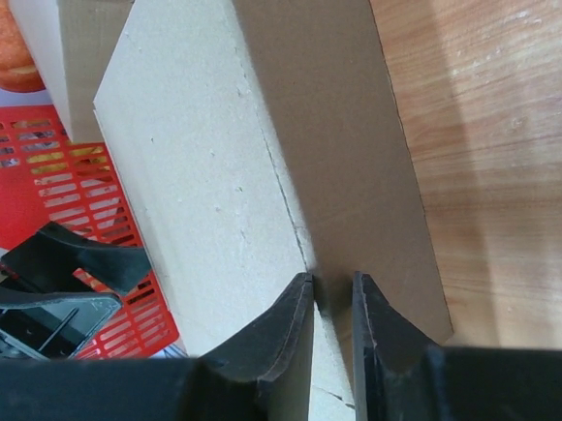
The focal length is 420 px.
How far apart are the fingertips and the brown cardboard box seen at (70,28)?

32.2 cm.

